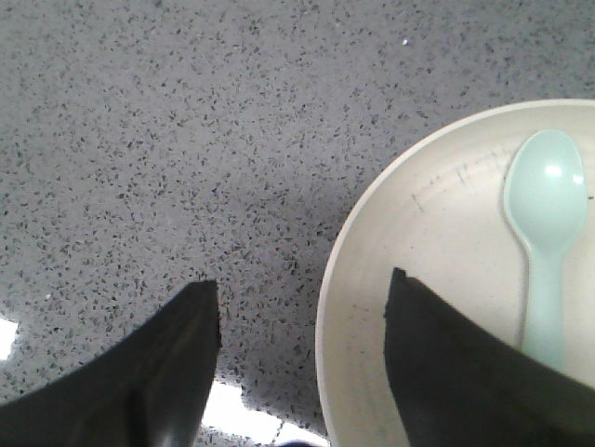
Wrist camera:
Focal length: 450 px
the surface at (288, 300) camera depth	8.2in
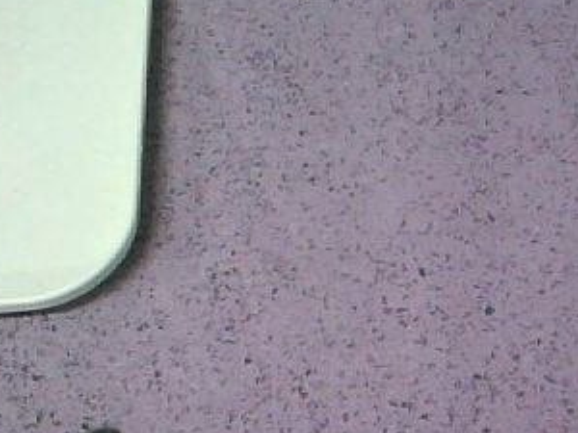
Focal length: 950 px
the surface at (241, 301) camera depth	13.0in
